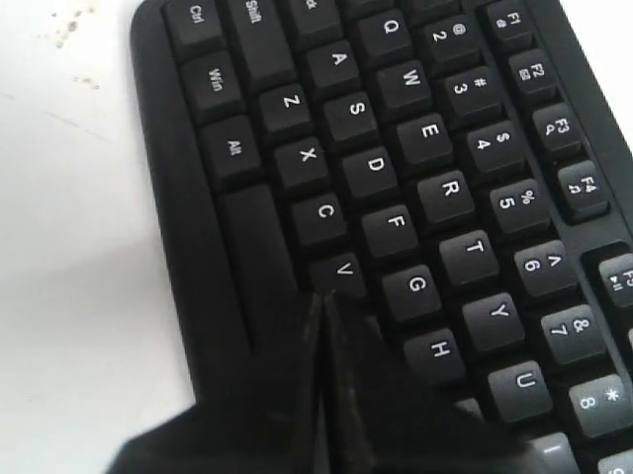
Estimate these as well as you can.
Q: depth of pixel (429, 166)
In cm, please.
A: It's 14.9 centimeters away.
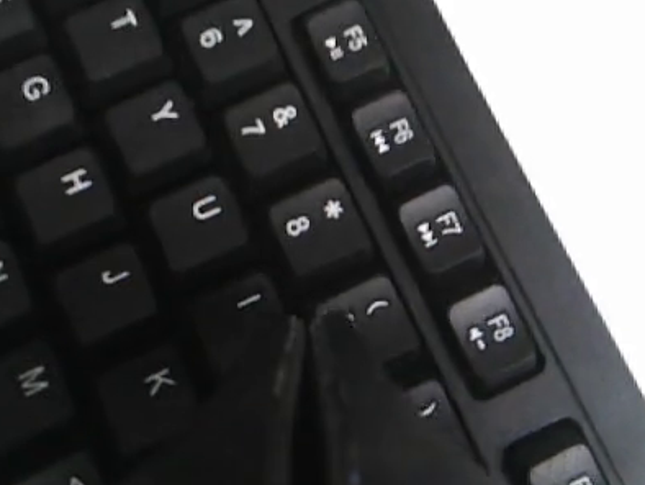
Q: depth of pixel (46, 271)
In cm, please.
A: It's 13.9 centimeters away.
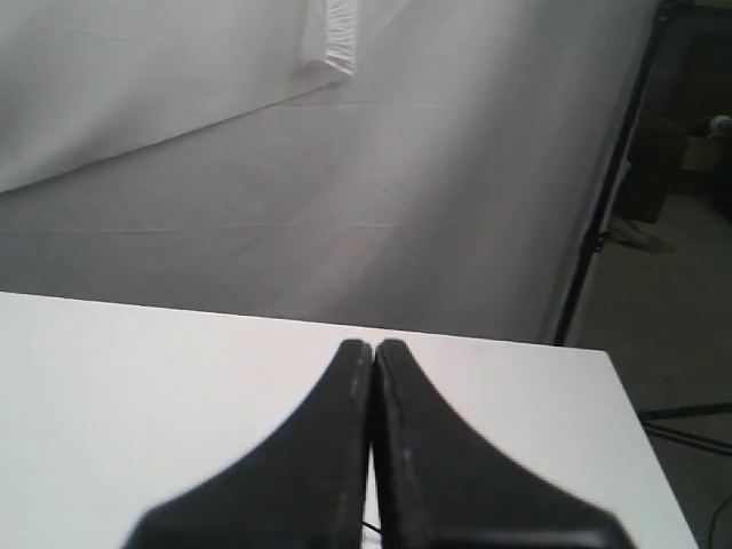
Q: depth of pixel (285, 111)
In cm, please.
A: It's 104.5 centimeters away.
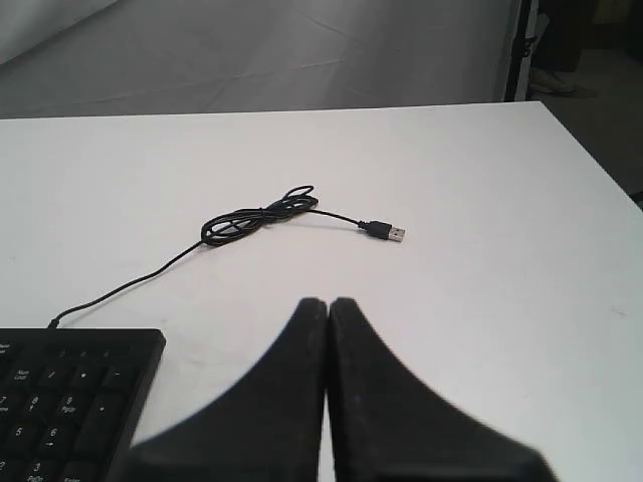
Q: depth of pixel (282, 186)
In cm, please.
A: It's 51.1 centimeters away.
